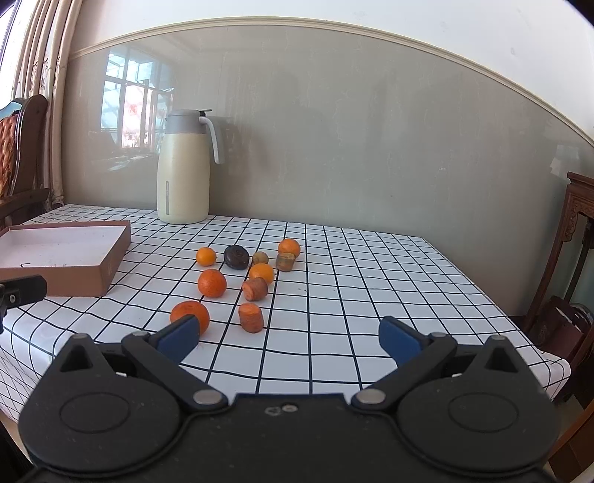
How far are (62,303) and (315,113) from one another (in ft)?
2.224

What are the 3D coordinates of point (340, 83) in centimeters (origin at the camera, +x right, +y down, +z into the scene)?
(13.2, -43.7, 61.7)

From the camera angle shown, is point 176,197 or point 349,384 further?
point 176,197

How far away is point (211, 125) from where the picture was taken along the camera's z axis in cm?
55.9

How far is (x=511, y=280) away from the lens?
78.5 centimetres

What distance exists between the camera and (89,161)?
0.706 metres

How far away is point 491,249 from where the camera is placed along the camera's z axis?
75.0cm

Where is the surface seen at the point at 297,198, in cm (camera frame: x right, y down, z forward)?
(1.8, -14.1, 72.9)

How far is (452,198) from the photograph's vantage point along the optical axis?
2.311 feet

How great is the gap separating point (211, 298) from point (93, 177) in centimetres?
72.8

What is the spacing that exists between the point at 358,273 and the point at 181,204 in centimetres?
42.1

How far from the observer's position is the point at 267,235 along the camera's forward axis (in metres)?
0.615

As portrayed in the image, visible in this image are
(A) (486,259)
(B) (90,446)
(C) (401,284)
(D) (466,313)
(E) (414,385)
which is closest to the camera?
(B) (90,446)

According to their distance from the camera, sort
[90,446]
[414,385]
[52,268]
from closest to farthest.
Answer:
[90,446] → [414,385] → [52,268]

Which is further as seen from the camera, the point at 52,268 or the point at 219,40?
the point at 219,40

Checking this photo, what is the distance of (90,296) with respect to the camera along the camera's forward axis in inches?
12.16

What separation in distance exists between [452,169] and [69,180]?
1.248 metres

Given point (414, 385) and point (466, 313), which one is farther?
point (466, 313)

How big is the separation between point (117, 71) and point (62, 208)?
18.65 inches

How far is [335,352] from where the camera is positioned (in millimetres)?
281

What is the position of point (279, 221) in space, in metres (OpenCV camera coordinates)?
(-0.029, -0.084, 0.751)

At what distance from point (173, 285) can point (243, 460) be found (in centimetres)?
37.1

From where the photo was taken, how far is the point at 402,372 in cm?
6.5
